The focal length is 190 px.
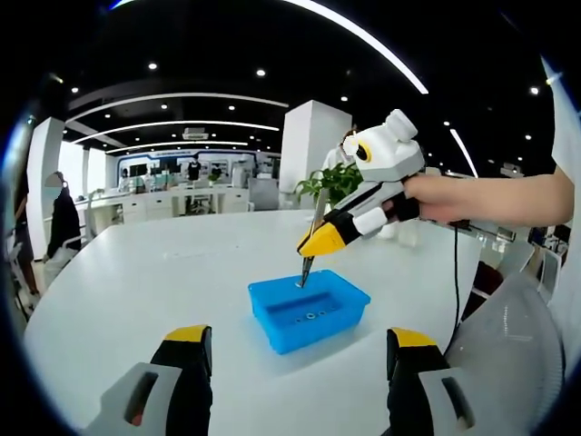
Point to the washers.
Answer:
(312, 316)

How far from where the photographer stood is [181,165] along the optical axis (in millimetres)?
4041

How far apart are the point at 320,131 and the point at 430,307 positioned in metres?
3.166

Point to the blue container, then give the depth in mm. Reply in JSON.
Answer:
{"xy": [300, 338], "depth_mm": 230}

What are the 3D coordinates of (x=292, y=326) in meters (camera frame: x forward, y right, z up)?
(0.216, -0.010, -0.109)

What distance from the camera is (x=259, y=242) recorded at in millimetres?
663

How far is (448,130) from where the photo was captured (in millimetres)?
2591

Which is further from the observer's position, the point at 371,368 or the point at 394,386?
the point at 371,368

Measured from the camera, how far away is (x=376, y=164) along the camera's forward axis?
0.196 meters

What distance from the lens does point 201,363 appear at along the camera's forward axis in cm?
6.4

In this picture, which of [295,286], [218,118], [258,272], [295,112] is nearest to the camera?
[295,286]

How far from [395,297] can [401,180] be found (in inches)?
11.73

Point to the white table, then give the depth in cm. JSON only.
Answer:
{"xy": [162, 263], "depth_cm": 42.2}

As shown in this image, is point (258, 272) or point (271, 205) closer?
point (258, 272)

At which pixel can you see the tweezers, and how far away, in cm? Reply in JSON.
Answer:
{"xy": [309, 260], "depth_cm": 21.9}

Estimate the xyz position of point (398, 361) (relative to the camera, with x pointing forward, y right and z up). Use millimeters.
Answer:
(68, 46, -59)

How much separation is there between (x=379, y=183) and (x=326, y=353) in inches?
9.58

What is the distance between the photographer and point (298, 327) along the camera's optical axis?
0.221 m

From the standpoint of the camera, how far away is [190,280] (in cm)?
37.8

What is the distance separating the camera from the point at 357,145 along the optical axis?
8.04 inches

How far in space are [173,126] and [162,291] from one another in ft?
17.534
